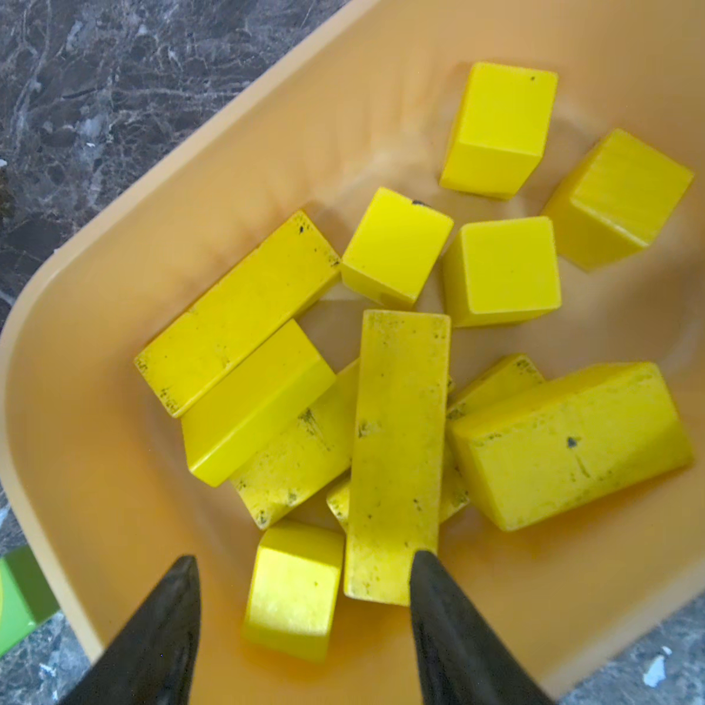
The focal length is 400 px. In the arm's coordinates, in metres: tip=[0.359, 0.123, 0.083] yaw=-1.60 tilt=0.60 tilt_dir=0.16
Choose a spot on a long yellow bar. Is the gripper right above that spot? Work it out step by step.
Long yellow bar: at (406, 341)
Spot straight below the gripper: (325, 511)
Gap right in the image ≈ 0.029 m
Gap up in the image ≈ 0.058 m
Image right, in the arm's axes = (cos(yaw), sin(yaw)) = (cos(-1.60), sin(-1.60)) = (-0.029, -1.000)
Image up, in the arm's axes = (-sin(yaw), cos(yaw)) = (1.000, -0.029)
Move = gap right × image right + gap up × image up = 0.029 × (-0.029, -1.000) + 0.058 × (1.000, -0.029) = (0.057, -0.031) m
Target = tip + move = (0.359, 0.123) + (0.057, -0.031) = (0.416, 0.092) m
Length of the move = √(0.057² + (-0.031)²) = 0.065 m
Lined up (within 0.02 m)? 0.065 ≥ 0.02, so no
